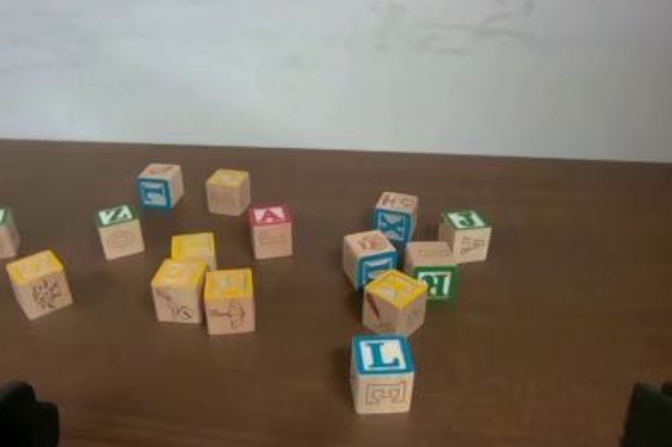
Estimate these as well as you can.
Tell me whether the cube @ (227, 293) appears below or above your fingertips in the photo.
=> Above.
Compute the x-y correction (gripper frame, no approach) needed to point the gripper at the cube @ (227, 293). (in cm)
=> Left 5.6 centimeters, then down 12.2 centimeters.
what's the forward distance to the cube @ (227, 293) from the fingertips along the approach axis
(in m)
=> 0.230 meters.
